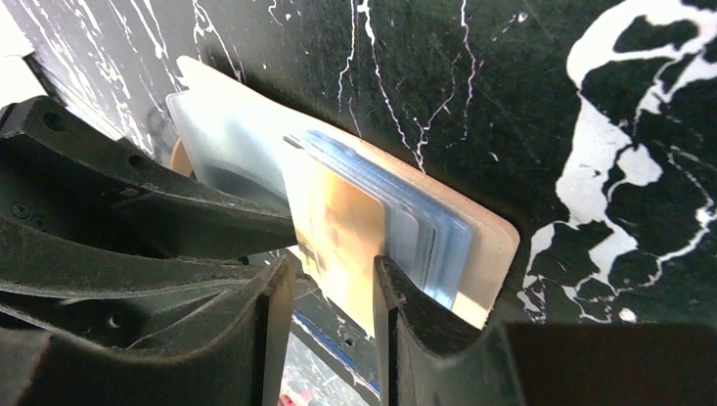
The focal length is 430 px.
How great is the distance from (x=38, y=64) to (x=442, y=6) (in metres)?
0.612

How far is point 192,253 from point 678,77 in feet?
0.629

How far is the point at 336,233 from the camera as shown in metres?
0.167

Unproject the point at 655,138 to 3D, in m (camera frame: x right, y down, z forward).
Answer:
(0.053, -0.012, 0.076)

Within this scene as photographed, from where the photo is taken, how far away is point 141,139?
1.200ft

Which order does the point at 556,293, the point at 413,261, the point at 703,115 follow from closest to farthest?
the point at 703,115, the point at 556,293, the point at 413,261

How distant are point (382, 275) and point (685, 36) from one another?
3.27 inches

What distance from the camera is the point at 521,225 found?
11.1 centimetres

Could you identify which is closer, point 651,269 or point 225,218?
point 651,269

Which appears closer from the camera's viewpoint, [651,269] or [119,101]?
[651,269]

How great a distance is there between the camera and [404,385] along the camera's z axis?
75 mm

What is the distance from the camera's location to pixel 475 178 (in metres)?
0.113

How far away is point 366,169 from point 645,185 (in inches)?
3.02

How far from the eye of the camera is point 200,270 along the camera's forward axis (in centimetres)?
16.1

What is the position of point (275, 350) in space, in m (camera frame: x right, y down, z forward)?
(-0.023, 0.041, 0.117)

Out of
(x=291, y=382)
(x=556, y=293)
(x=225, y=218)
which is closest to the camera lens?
(x=556, y=293)

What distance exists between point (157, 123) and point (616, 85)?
291 millimetres

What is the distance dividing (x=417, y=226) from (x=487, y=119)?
44 millimetres

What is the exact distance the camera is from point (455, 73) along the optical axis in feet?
0.323

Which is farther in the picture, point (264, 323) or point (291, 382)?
point (291, 382)

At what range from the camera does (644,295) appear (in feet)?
0.319

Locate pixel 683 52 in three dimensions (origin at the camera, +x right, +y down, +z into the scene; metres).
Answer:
(0.050, -0.023, 0.066)

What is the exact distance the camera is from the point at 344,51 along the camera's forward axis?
12.0 centimetres
